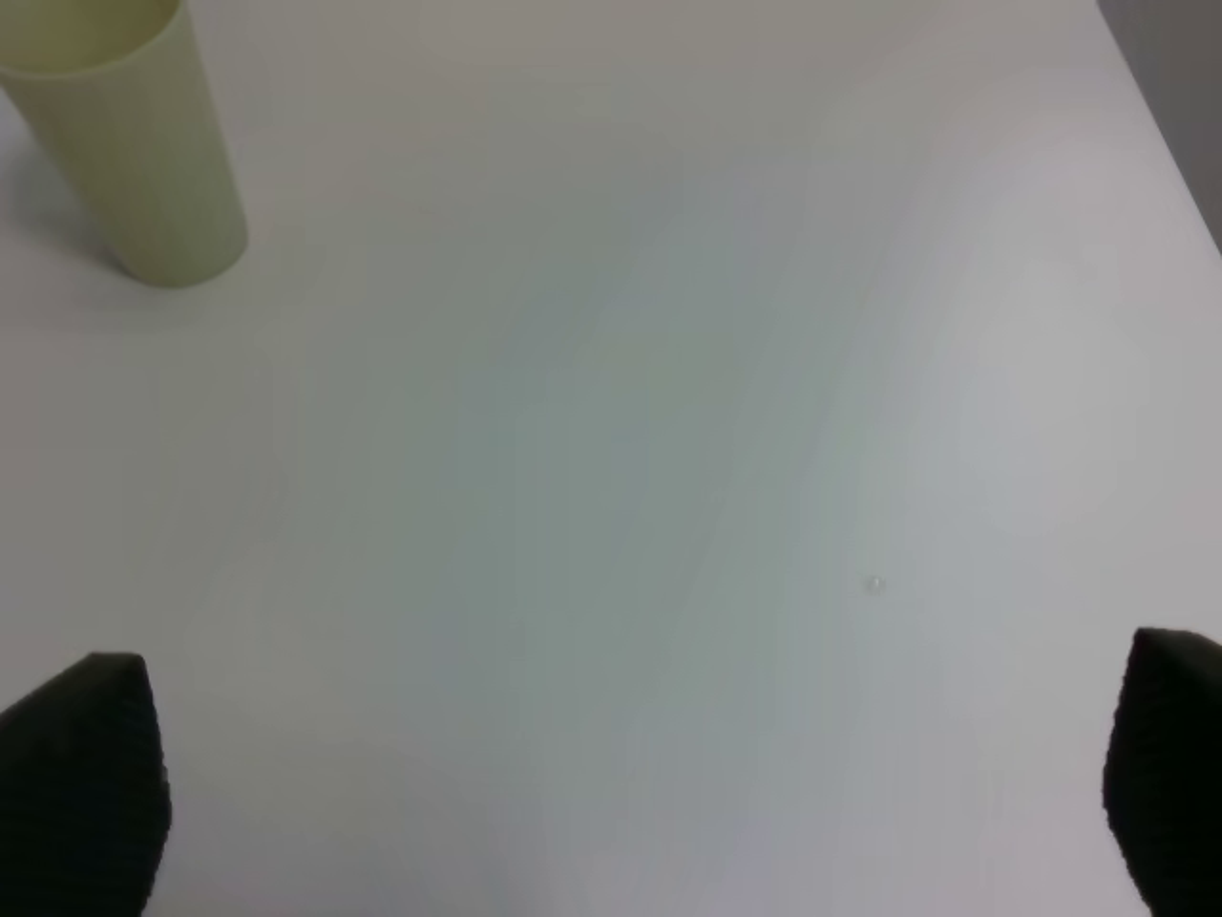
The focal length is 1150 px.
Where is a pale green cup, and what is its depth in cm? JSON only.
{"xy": [104, 75], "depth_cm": 38.4}
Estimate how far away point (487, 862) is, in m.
0.35
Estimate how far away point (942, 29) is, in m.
0.61
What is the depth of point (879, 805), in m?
0.36
